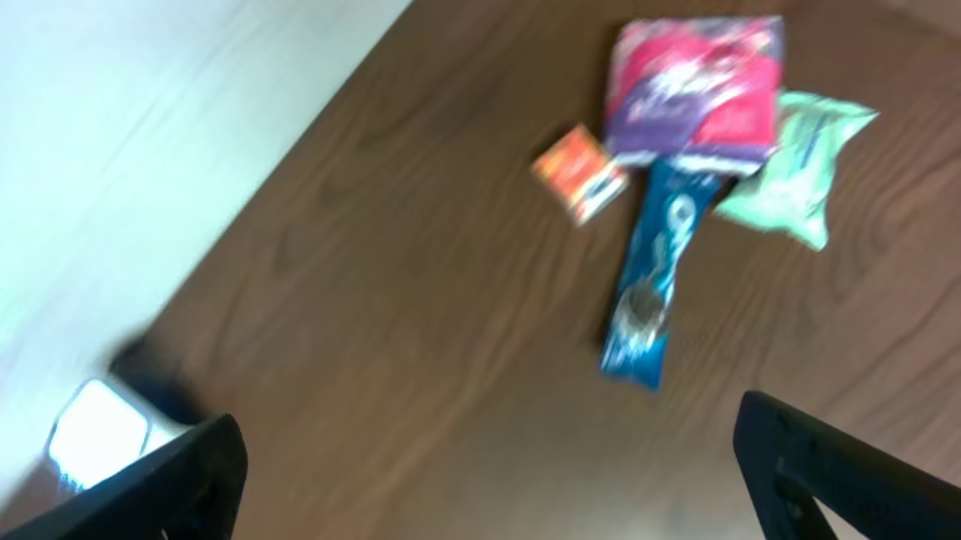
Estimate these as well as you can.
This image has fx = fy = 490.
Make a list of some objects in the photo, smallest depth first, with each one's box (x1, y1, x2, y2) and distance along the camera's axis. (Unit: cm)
- green white candy packet: [715, 92, 877, 250]; 39.6 cm
- pink purple snack packet: [607, 16, 784, 176]; 39.8 cm
- blue snack wrapper: [601, 160, 722, 390]; 42.1 cm
- small orange packet: [532, 124, 628, 225]; 44.9 cm

